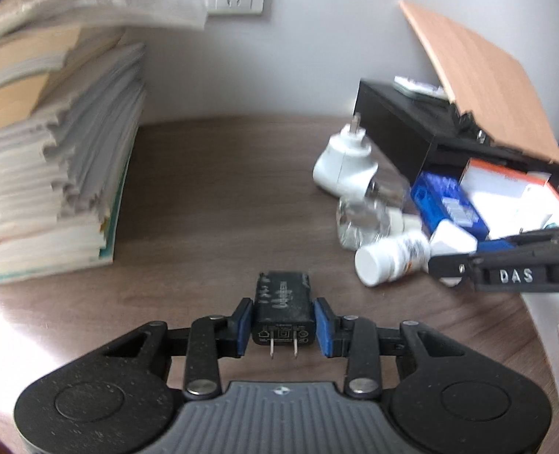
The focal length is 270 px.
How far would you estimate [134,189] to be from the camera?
0.265m

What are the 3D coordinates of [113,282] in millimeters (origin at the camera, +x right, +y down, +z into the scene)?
(-130, 41, 184)

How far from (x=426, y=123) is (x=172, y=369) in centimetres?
34.2

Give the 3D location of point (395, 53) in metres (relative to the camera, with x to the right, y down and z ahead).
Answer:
(0.200, -0.306, 0.377)

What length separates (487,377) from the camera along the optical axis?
0.160 ft

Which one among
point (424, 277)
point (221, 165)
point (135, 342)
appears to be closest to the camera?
point (135, 342)

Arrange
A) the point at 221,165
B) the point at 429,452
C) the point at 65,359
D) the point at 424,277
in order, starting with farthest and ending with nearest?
the point at 221,165, the point at 424,277, the point at 65,359, the point at 429,452

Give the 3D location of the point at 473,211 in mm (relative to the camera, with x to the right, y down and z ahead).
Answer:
(202, -19, 234)

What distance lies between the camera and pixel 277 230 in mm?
236

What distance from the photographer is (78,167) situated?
0.447ft

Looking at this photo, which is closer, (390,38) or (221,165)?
(221,165)

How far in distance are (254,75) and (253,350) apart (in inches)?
15.16

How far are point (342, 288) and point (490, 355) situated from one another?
14.3cm

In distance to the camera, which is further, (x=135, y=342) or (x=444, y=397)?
(x=135, y=342)

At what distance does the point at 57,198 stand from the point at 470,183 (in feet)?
1.441

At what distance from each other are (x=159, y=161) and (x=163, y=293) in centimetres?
18.8

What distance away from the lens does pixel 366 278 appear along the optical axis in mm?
191

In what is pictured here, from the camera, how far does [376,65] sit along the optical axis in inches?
15.43

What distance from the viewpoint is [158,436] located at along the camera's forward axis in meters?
0.040

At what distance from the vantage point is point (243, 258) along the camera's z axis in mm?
212

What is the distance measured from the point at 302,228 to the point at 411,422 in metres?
0.203

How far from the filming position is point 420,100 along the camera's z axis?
13.43 inches

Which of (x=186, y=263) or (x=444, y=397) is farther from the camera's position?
(x=186, y=263)
